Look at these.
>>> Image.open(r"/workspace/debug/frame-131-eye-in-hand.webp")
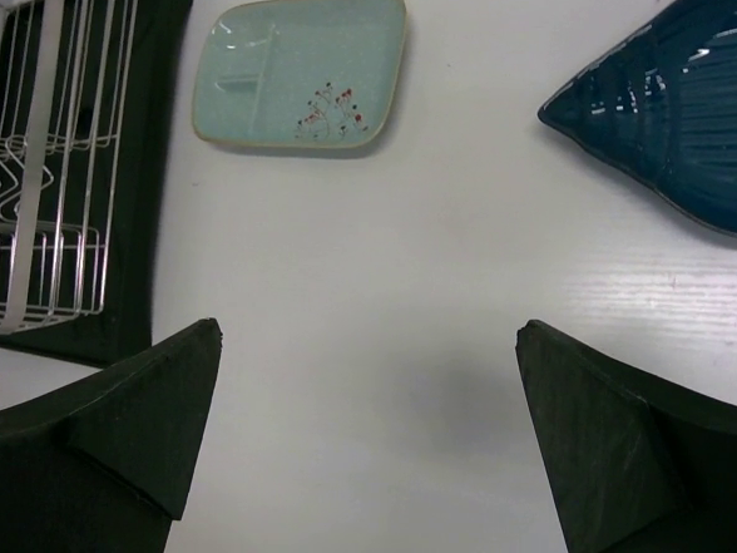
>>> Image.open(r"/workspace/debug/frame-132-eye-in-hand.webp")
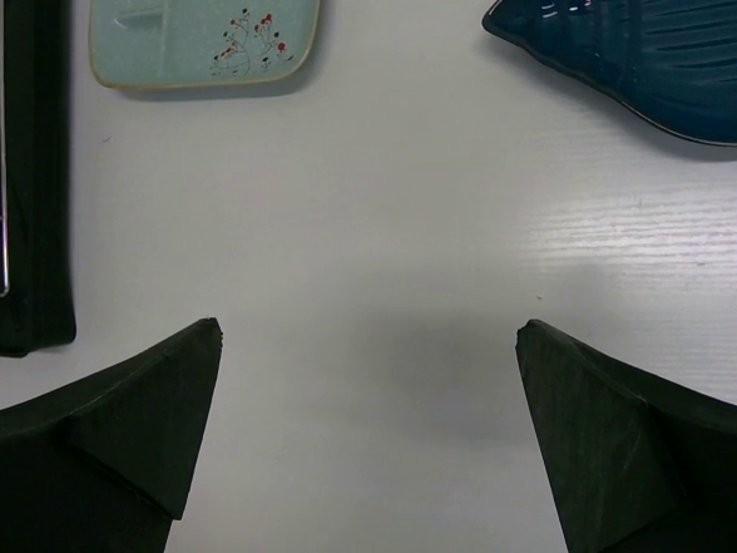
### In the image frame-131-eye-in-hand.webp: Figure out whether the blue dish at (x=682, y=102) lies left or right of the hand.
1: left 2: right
2

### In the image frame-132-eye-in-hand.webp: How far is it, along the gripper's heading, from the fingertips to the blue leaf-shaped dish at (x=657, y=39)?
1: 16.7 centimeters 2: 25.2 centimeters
1

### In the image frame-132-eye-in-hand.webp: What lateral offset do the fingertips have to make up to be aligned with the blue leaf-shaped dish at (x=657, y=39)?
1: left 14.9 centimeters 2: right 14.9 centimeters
2

